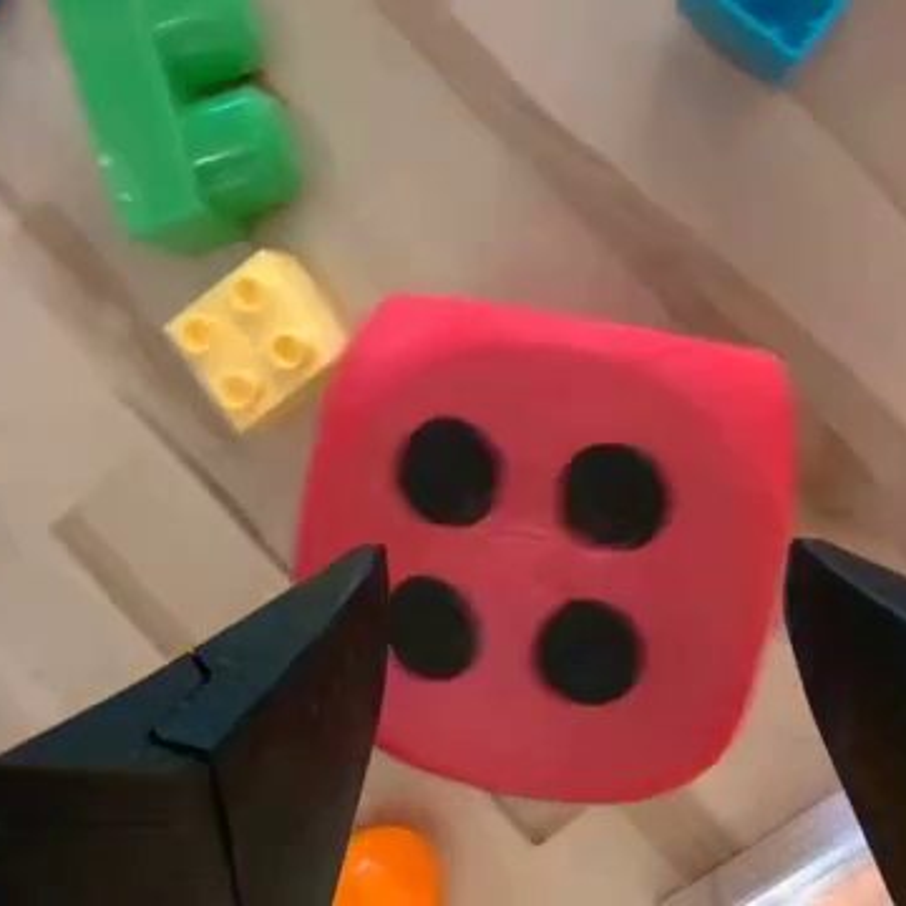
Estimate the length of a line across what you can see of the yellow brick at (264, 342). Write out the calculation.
Real span ~ 3.2 cm
Endpoints: (216, 282), (301, 388)
Span in the image = sqrt((301 - 216)**2 + (388 - 282)**2) = 136 px
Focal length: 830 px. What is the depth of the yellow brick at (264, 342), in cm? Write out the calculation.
Depth = focal length * real span / span in the image = 830 * 3.2 / 136 = 19.5 cm
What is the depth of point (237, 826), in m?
0.062
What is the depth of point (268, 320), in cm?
19.5
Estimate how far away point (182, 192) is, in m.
0.182
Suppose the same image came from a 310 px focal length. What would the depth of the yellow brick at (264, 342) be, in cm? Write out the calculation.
Depth = focal length * real span / span in the image = 310 * 3.2 / 136 = 7.3 cm
